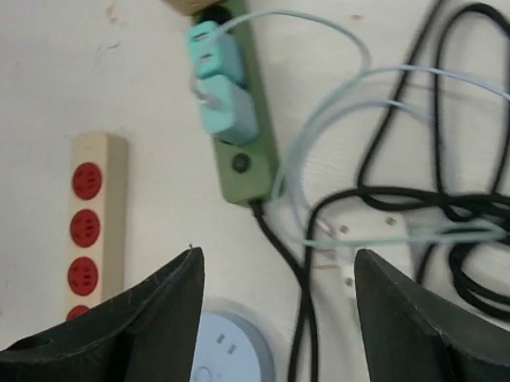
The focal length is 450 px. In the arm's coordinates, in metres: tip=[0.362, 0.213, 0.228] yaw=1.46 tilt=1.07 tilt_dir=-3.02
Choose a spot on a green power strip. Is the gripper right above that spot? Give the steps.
Green power strip: at (246, 166)
Going straight down, the gripper lands at: (387, 268)
Offset right in the image ≈ -0.103 m
Offset up in the image ≈ 0.080 m
Image right, in the arm's axes = (cos(yaw), sin(yaw)) = (cos(1.46), sin(1.46)) = (0.111, 0.994)
Image up, in the arm's axes = (-sin(yaw), cos(yaw)) = (-0.994, 0.111)
Move = offset right × image right + offset up × image up = -0.103 × (0.111, 0.994) + 0.080 × (-0.994, 0.111) = (-0.091, -0.094) m
Target = tip + move = (0.362, 0.213) + (-0.091, -0.094) = (0.271, 0.119) m
Length of the move = √((-0.091)² + (-0.094)²) = 0.131 m
Lined up (within 0.02 m)? 0.131 ≥ 0.02, so no
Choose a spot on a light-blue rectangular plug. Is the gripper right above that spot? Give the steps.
Light-blue rectangular plug: at (221, 60)
Going straight down, the gripper lands at: (387, 268)
Offset right in the image ≈ -0.101 m
Offset up in the image ≈ 0.150 m
Image right, in the arm's axes = (cos(yaw), sin(yaw)) = (cos(1.46), sin(1.46)) = (0.111, 0.994)
Image up, in the arm's axes = (-sin(yaw), cos(yaw)) = (-0.994, 0.111)
Move = offset right × image right + offset up × image up = -0.101 × (0.111, 0.994) + 0.150 × (-0.994, 0.111) = (-0.160, -0.084) m
Target = tip + move = (0.362, 0.213) + (-0.160, -0.084) = (0.202, 0.129) m
Length of the move = √((-0.160)² + (-0.084)²) = 0.181 m
Lined up (within 0.02 m)? 0.181 ≥ 0.02, so no
